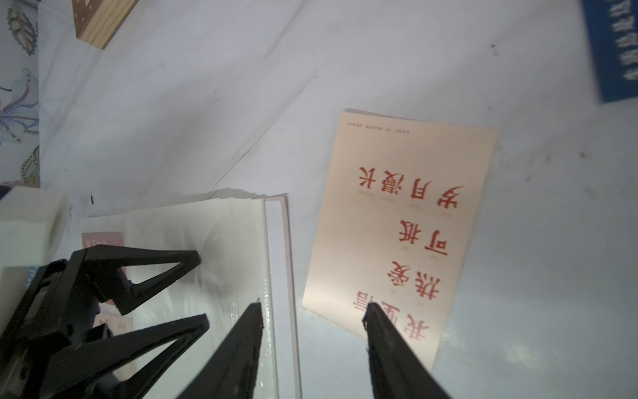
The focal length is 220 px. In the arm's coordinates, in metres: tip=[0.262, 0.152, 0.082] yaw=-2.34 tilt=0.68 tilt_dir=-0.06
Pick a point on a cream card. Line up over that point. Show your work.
Cream card: pixel (404, 221)
Spot straight below the gripper: (360, 271)
Gap right in the picture ≈ 0.030 m
Gap up in the picture ≈ 0.036 m
Picture right, in the arm's axes = (cos(yaw), sin(yaw)) = (cos(-2.34), sin(-2.34)) = (-0.696, -0.718)
Picture up, in the arm's axes = (-sin(yaw), cos(yaw)) = (0.718, -0.696)
Move = gap right · picture right + gap up · picture up = 0.030 · (-0.696, -0.718) + 0.036 · (0.718, -0.696) = (0.005, -0.047) m
Goal = tip + move = (0.262, 0.152) + (0.005, -0.047) = (0.267, 0.105) m
Length of the move = √(0.005² + (-0.047)²) = 0.047 m
Lined up before moving (within 0.02 m)? 0.047 ≥ 0.02, so no
